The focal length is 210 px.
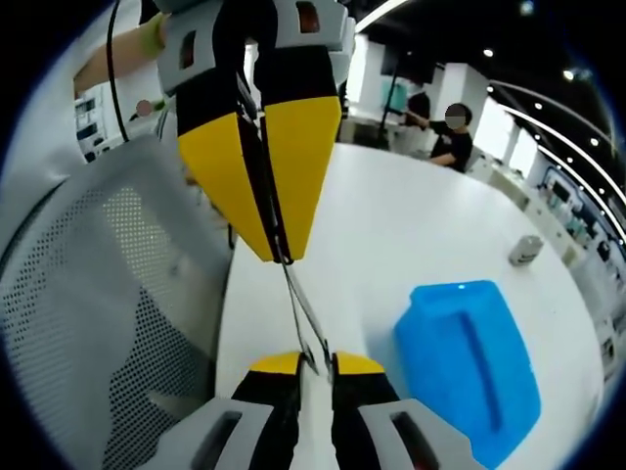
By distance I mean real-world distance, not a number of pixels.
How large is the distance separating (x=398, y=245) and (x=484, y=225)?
31.8cm

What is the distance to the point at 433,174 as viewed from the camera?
55.9cm

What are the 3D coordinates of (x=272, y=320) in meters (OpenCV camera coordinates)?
(-0.037, 0.059, 0.167)

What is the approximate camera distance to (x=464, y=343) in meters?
0.160

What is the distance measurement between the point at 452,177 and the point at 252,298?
76.5 cm

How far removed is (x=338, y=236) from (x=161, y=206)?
0.201 m

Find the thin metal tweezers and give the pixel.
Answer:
[298,305]

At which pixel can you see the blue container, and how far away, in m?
(469,362), 0.143 m

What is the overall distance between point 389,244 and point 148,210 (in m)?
0.271

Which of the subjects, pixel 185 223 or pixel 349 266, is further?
pixel 349 266

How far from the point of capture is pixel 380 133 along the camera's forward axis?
1.604 m

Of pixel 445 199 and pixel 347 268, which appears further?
pixel 445 199

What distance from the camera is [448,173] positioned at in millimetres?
631

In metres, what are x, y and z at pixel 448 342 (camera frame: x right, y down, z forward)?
(0.132, 0.091, 0.161)

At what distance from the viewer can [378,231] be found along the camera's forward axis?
10.97 inches

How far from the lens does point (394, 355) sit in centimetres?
15.4

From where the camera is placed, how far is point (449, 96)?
7.513ft

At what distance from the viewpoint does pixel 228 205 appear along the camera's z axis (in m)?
0.055

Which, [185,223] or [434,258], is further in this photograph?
[434,258]
